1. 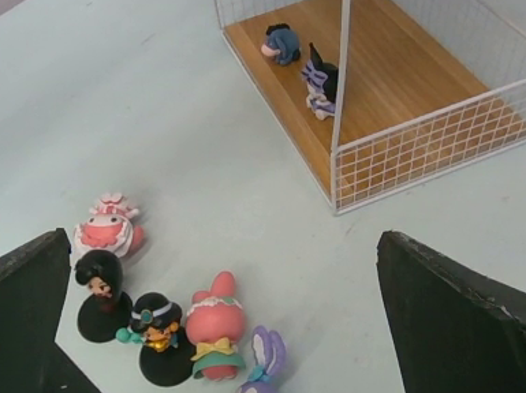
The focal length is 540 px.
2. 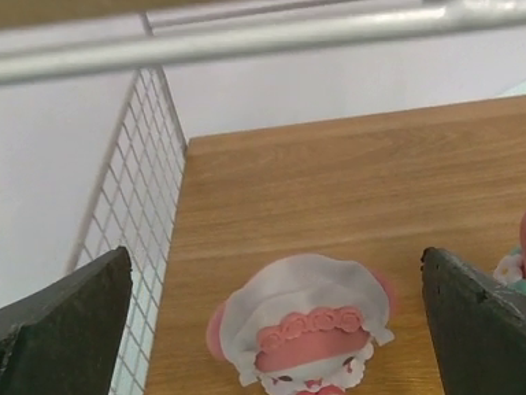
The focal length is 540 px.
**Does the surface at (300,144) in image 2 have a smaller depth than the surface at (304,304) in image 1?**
yes

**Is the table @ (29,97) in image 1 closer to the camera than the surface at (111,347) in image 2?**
no

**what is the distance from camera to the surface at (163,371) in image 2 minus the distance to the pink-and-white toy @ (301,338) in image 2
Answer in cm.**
roughly 5.5 cm

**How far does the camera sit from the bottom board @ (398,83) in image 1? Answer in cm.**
roughly 53.1 cm

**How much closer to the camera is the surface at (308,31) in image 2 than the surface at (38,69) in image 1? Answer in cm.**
58.0 cm

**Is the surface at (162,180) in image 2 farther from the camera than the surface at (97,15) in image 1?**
no

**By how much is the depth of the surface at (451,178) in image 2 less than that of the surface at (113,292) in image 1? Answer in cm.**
15.1 cm

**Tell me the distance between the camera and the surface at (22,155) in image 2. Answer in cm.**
roughly 43.9 cm

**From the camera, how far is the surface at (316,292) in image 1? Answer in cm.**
roughly 41.8 cm

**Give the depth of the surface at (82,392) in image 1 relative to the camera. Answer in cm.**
roughly 39.3 cm

